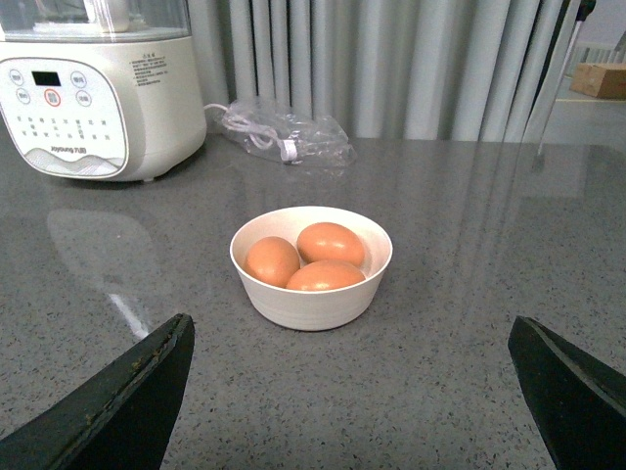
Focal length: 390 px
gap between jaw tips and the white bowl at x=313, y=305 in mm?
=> The Euclidean distance from the gripper fingertips to the white bowl at x=313, y=305 is 148 mm.
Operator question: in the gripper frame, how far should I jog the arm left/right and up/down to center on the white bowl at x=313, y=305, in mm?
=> The in-plane displacement from the gripper axis to the white bowl at x=313, y=305 amounts to 9 mm left and 90 mm down.
